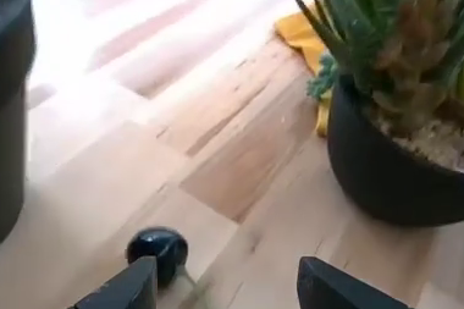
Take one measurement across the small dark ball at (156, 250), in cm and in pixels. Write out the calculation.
Real size: about 2.2 cm
Endpoints: (136, 234), (178, 268)
Size in the image = sqrt((178 - 136)^2 + (268 - 234)^2) = 54 px
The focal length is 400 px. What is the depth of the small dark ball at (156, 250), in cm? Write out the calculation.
Distance = focal length * real size / size in the image = 400 * 2.2 / 54 = 16.3 cm
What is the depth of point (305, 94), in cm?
27.2
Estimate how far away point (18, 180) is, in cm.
16.2
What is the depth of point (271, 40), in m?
0.309
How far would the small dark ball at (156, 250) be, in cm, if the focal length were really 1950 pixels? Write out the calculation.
Distance = focal length * real size / size in the image = 1950 * 2.2 / 54 = 79.4 cm
